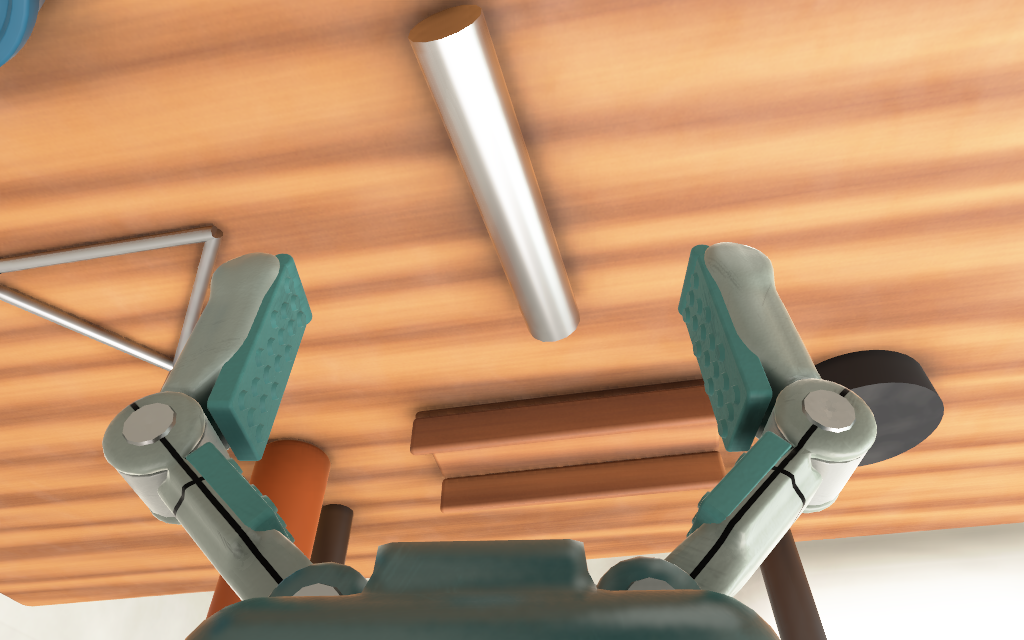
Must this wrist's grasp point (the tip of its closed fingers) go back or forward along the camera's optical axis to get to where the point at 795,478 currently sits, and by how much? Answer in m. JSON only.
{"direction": "back", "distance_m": 0.038}

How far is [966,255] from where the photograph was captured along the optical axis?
37.0 cm

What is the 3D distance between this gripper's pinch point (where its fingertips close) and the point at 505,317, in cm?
28.3

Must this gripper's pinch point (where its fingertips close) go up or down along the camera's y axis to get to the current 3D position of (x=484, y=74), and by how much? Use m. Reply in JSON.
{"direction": "up", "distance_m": 0.093}

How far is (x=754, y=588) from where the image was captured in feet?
2.478

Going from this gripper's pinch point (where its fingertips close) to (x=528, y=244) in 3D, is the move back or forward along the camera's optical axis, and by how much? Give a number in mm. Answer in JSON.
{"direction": "forward", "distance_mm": 203}

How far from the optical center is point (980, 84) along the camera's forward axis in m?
0.298

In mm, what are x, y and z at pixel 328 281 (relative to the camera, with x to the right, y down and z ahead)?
(-108, -23, 380)

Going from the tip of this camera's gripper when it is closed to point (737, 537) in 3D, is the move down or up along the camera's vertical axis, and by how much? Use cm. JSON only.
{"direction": "down", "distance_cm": 3.4}

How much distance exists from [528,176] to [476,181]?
25 mm

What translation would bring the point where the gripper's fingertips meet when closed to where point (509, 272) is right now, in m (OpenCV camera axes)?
(0.002, -0.017, 0.221)

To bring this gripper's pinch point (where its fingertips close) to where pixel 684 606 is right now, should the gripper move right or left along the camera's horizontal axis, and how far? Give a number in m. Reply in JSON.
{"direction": "right", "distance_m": 0.019}

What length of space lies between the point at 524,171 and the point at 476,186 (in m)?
0.024

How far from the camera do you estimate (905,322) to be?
1.341 ft

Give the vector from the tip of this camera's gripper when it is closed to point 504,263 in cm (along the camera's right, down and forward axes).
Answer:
(0.0, -2.2, 21.8)

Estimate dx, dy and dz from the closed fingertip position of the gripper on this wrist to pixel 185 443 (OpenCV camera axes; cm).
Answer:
(-4.0, 2.4, -3.4)

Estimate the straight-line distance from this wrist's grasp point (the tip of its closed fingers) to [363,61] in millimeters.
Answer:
209

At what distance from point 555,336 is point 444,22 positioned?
0.581ft

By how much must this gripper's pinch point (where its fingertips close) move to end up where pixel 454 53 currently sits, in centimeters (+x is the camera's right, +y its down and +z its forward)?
(-1.9, -9.7, 13.4)

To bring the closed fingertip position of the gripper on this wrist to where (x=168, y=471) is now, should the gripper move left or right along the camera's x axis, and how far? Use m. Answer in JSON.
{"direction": "left", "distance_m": 0.042}
